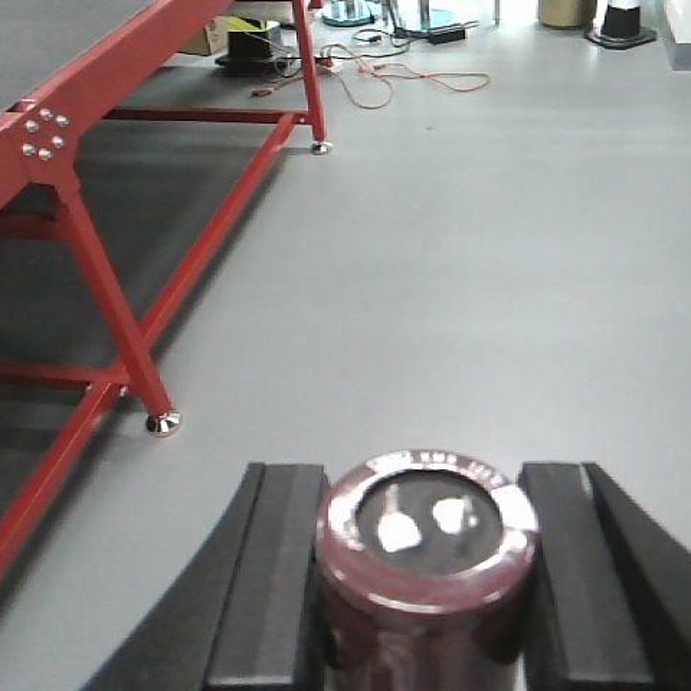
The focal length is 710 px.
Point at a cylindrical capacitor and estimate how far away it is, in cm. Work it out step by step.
Position in the image: (426, 533)
Edges: (320, 570), (529, 570)
Size in the image = 529 - 320 = 209 px
Actual size: about 2.8 cm
Depth = focal length * actual size / size in the image = 710 * 2.8 / 209 = 9.5 cm
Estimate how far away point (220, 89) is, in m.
3.00
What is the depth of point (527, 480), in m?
0.12
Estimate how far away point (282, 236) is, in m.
2.15
